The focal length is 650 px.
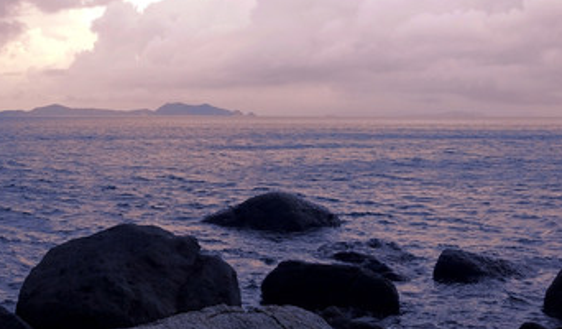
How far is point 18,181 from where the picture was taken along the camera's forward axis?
41646 mm

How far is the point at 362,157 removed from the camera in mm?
72240

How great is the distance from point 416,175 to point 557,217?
2073 cm

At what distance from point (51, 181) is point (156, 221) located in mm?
18020

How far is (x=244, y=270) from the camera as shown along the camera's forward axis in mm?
18072

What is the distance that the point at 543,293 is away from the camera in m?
16.8

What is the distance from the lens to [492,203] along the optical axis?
115ft

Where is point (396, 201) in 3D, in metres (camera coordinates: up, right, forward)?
(-1.87, 5.91, 35.13)

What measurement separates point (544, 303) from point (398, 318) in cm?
343

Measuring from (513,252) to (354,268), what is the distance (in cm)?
901

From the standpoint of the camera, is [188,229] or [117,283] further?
[188,229]

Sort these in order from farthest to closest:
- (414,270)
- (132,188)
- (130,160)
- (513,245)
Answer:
1. (130,160)
2. (132,188)
3. (513,245)
4. (414,270)

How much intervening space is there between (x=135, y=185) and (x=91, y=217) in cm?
1456

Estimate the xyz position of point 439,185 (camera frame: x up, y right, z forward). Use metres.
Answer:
(-1.25, 10.07, 43.88)

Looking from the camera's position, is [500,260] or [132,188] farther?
[132,188]

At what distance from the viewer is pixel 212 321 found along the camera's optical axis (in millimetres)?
6879

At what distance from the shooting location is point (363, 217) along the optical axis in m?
29.1

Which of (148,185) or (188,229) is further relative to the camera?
(148,185)

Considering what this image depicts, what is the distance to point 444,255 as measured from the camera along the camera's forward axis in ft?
59.6

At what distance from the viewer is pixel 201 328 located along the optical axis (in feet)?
21.9

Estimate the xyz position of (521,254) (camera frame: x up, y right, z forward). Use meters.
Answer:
(-2.73, 7.36, 21.63)

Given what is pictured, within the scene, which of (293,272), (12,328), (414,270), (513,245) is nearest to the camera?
(12,328)

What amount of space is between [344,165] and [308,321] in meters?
53.0
